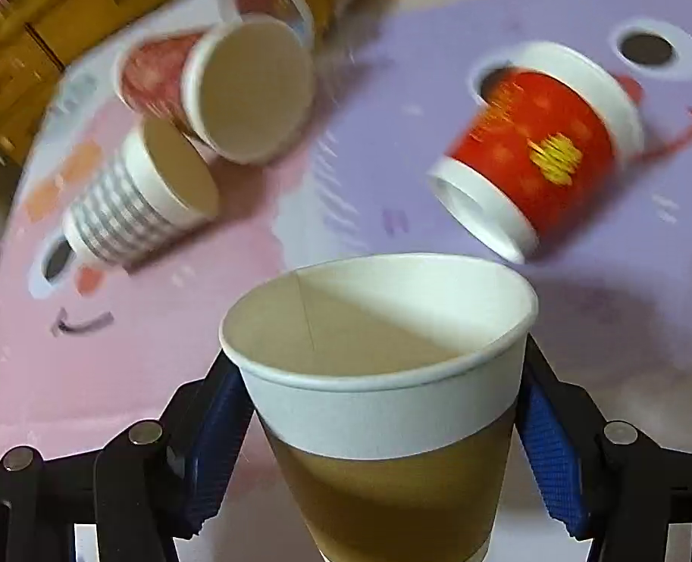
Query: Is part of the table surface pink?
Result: Yes, on the left side.
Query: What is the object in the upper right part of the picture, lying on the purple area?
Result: It is a red and white paper cup with a yellow design, lying on its side.
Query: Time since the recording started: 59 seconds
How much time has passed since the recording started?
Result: 59 seconds
Query: Depth check: which is nearer the camera, the brown cup at (385, 435) or the checked cup at (135, 207)?
Result: brown cup
Query: From this vantage point, how far off is the spot at pixel (464, 192) in cm? Number only.
Result: 17.7
Query: Tell me how far into the scene the spot at pixel (43, 159) sits, measured from the camera. (Unit: cm) Number only.
Result: 44.8
Query: What's the distance to the red cup at (544, 154) from the camera position in cm? Number only.
Result: 17.1
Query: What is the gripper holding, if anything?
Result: It is holding a brown paper cup with a white band at the top.
